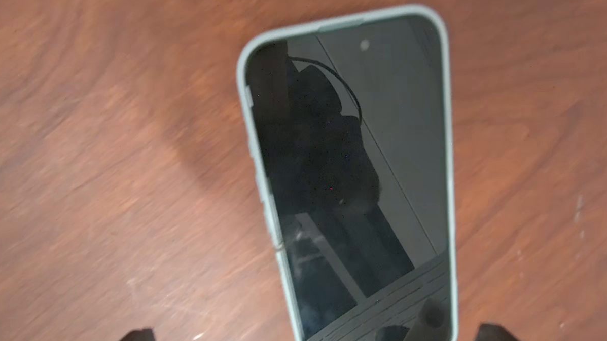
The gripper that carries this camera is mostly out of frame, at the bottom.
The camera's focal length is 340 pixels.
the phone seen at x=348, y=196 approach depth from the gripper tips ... 5 cm.
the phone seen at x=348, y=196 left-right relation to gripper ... Right.
